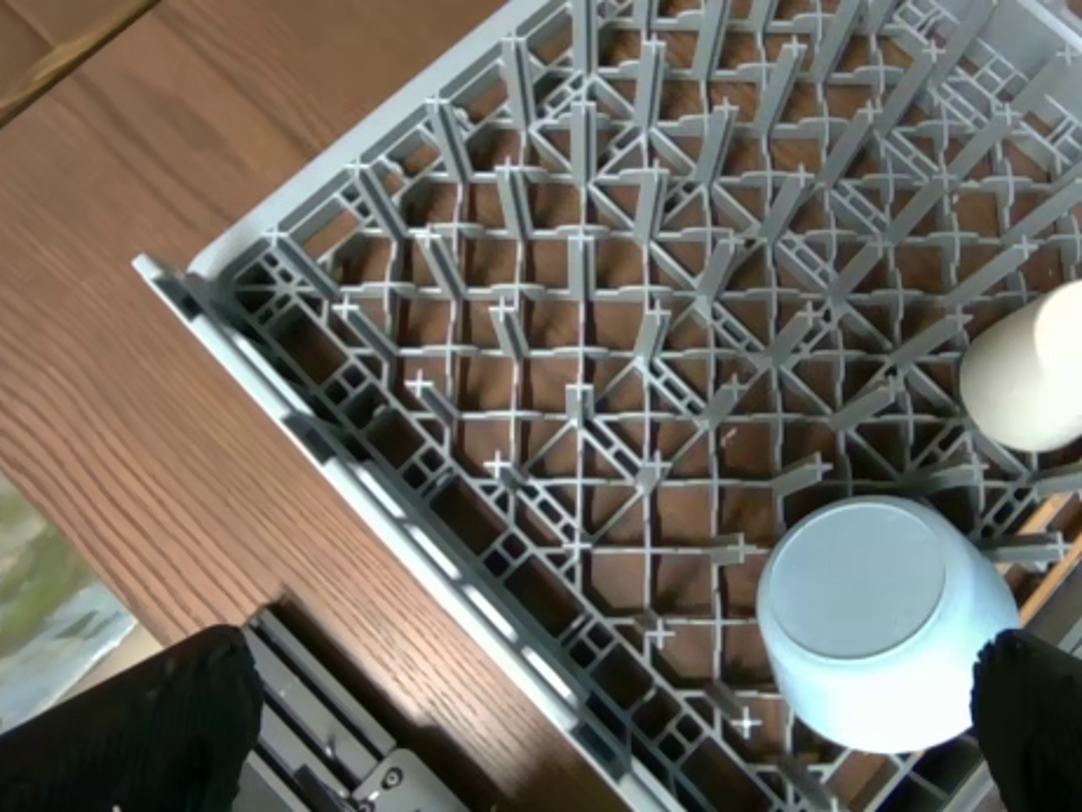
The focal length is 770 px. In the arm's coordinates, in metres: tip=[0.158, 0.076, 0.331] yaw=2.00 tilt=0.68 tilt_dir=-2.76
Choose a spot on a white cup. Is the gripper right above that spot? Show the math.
White cup: at (881, 604)
Going straight down, the gripper lands at: (583, 601)
Offset right in the picture ≈ 0.127 m
Offset up in the picture ≈ 0.002 m
Picture right, in the arm's axes = (cos(yaw), sin(yaw)) = (cos(2.00), sin(2.00)) = (-0.416, 0.909)
Picture up, in the arm's axes = (-sin(yaw), cos(yaw)) = (-0.909, -0.416)
Move = offset right × picture right + offset up × picture up = 0.127 × (-0.416, 0.909) + 0.002 × (-0.909, -0.416) = (-0.055, 0.115) m
Goal = tip + move = (0.158, 0.076) + (-0.055, 0.115) = (0.103, 0.191) m
Length of the move = √((-0.055)² + 0.115²) = 0.127 m
Lined up (within 0.02 m)? 0.127 ≥ 0.02, so no
